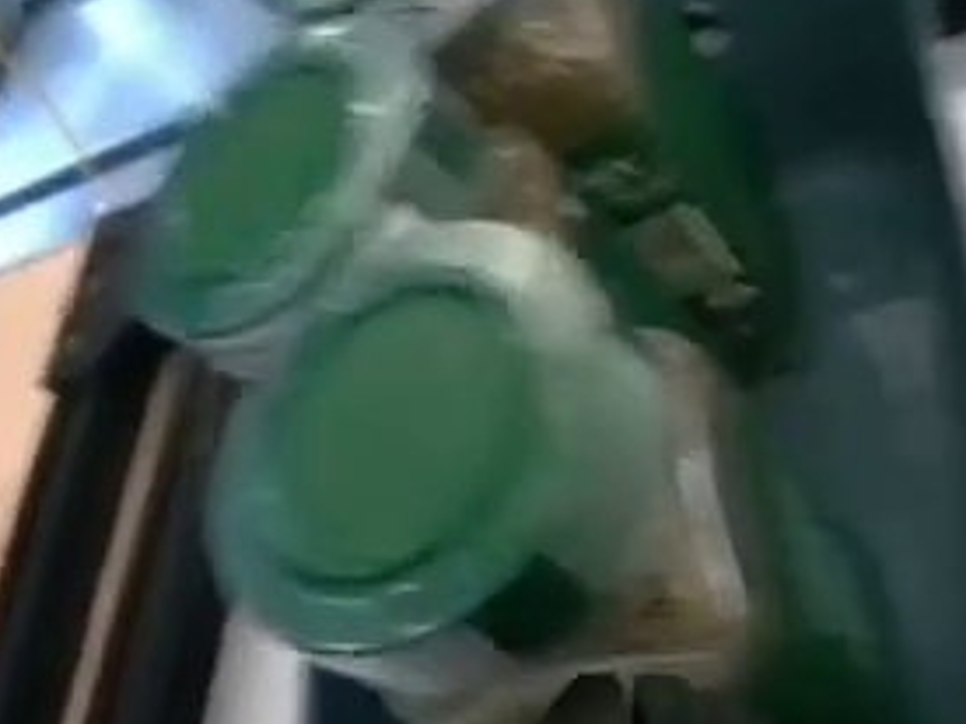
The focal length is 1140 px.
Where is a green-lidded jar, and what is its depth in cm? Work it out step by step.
Location: (337, 152)
Edge pixels: (137, 311), (436, 86)
Size in pixels = √((436 - 137)² + (311 - 86)²) = 374 px
Physical size ≈ 4.3 cm
Distance from the camera = focal length · physical size / size in pixels = 1140 · 4.3 / 374 = 13.1 cm
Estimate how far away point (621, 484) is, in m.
0.10
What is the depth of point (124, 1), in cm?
274.4
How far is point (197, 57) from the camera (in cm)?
242.3
